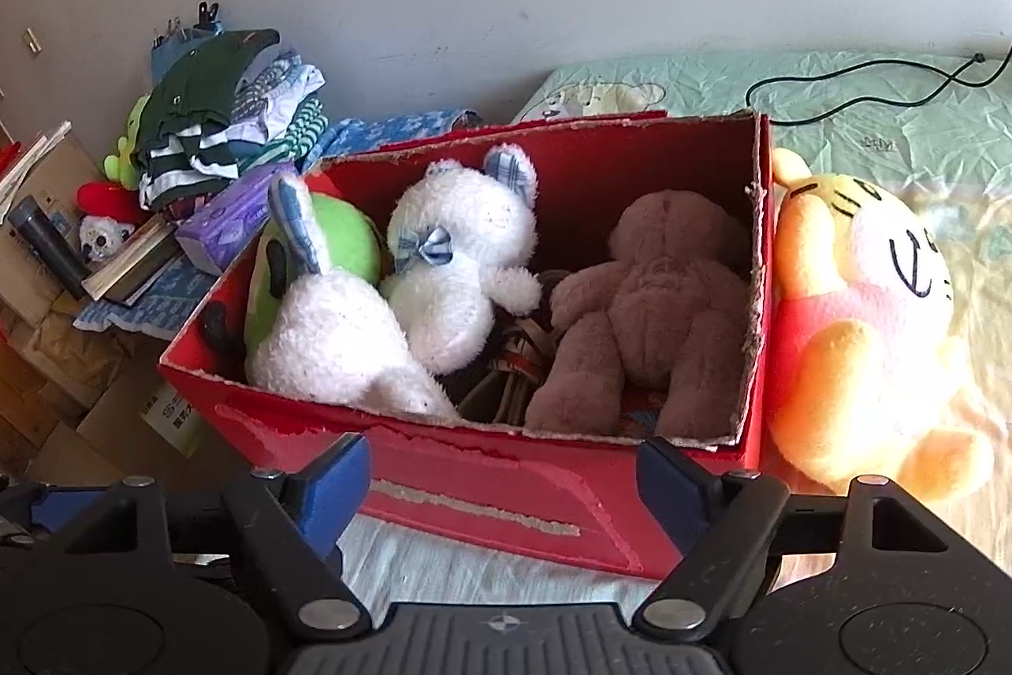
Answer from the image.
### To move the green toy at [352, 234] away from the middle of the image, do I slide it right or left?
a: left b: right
a

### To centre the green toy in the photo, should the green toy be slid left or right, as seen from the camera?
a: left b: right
b

